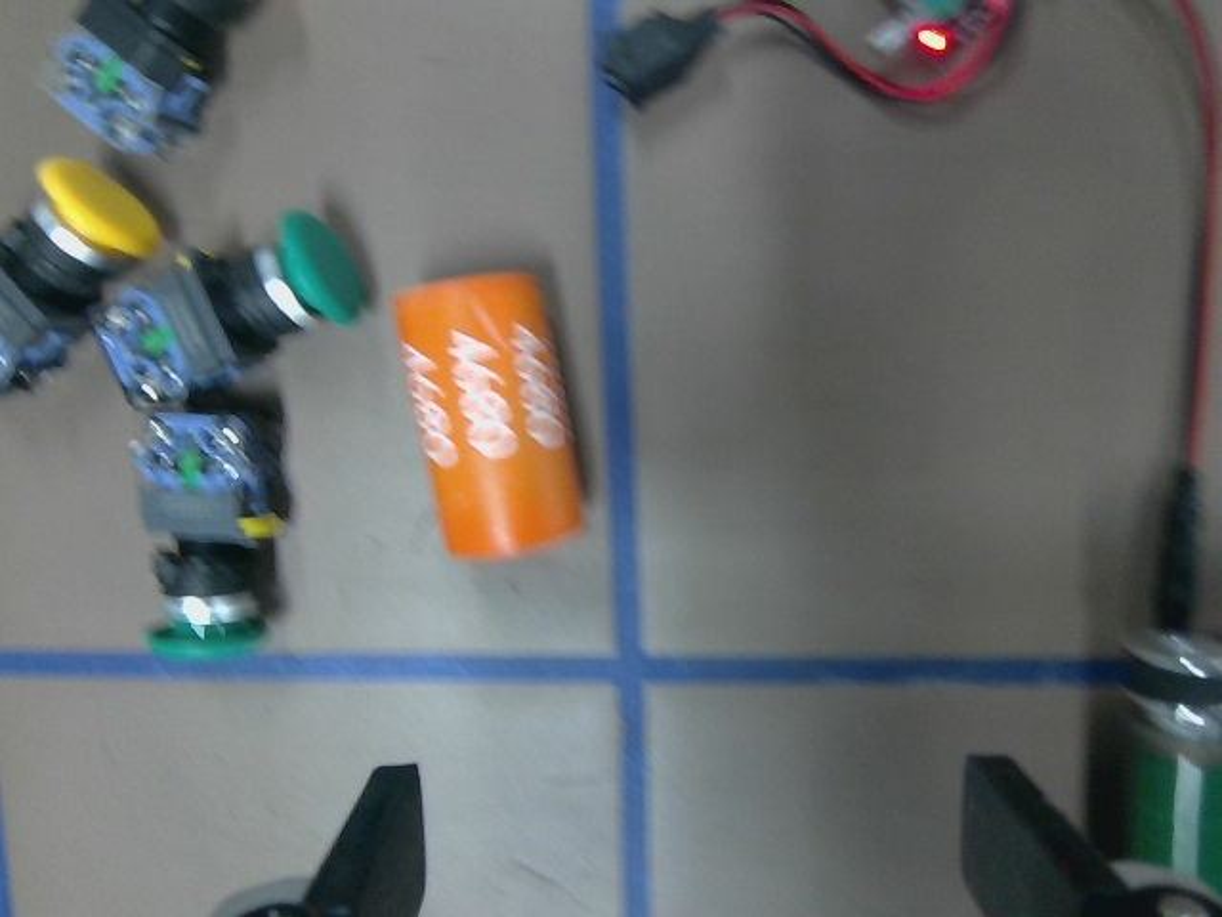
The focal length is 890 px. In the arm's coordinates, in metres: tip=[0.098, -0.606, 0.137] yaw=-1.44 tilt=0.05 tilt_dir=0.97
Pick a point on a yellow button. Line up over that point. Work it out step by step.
Yellow button: pixel (86, 199)
Where the gripper would land: (671, 592)
Offset right in the picture ≈ -0.179 m
Offset up in the picture ≈ 0.134 m
Picture right, in the arm's axes = (cos(yaw), sin(yaw)) = (cos(-1.44), sin(-1.44)) = (0.130, -0.991)
Picture up, in the arm's axes = (-sin(yaw), cos(yaw)) = (0.991, 0.130)
Move = offset right * picture right + offset up * picture up = -0.179 * (0.130, -0.991) + 0.134 * (0.991, 0.130) = (0.110, 0.195) m
New position = tip + move = (0.098, -0.606) + (0.110, 0.195) = (0.208, -0.411) m
Length of the move = sqrt(0.110^2 + 0.195^2) = 0.224 m
Already lined up (within 0.02 m)? 0.224 >= 0.02, so no
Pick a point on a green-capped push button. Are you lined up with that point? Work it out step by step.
Green-capped push button: pixel (319, 268)
Where the gripper would land: (671, 592)
Offset right in the picture ≈ -0.107 m
Offset up in the picture ≈ 0.110 m
Picture right, in the arm's axes = (cos(yaw), sin(yaw)) = (cos(-1.44), sin(-1.44)) = (0.130, -0.991)
Picture up, in the arm's axes = (-sin(yaw), cos(yaw)) = (0.991, 0.130)
Move = offset right * picture right + offset up * picture up = -0.107 * (0.130, -0.991) + 0.110 * (0.991, 0.130) = (0.095, 0.120) m
New position = tip + move = (0.098, -0.606) + (0.095, 0.120) = (0.193, -0.486) m
Length of the move = sqrt(0.095^2 + 0.120^2) = 0.153 m
Lined up (within 0.02 m)? 0.153 >= 0.02, so no
